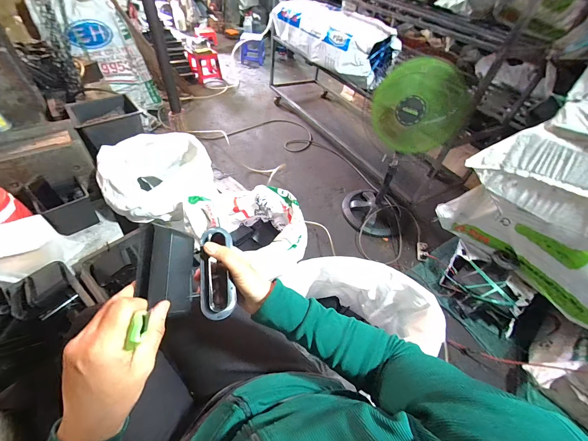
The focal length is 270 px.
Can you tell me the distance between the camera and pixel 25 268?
2.263ft

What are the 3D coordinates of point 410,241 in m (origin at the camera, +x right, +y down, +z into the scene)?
(0.678, 0.120, 1.555)

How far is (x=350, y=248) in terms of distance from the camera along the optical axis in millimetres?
1504

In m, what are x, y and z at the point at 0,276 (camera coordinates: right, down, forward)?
(-0.728, 0.140, 0.662)

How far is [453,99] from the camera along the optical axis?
1090 mm

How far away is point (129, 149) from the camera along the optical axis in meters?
0.998

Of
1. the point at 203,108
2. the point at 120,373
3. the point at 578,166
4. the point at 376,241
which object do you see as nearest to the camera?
the point at 120,373

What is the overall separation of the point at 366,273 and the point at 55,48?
1.455m

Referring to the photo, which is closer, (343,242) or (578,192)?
(578,192)

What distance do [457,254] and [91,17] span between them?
2.186 meters

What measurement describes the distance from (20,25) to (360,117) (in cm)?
210.4

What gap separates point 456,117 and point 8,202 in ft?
5.134

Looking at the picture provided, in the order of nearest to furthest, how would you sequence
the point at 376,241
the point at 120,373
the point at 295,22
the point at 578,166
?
the point at 120,373 → the point at 578,166 → the point at 376,241 → the point at 295,22

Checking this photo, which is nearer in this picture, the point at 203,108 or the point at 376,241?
the point at 376,241

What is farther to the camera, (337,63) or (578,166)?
(337,63)

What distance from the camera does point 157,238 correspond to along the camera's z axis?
29.9 centimetres

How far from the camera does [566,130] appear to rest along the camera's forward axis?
0.686 meters

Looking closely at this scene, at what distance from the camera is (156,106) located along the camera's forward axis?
83.75 inches

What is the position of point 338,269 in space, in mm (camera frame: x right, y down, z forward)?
(134, 145, 799)

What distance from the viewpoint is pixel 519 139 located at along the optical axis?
2.585ft

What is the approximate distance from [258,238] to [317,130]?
1353mm

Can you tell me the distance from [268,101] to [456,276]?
1.964 metres

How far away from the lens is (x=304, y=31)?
170.9 cm
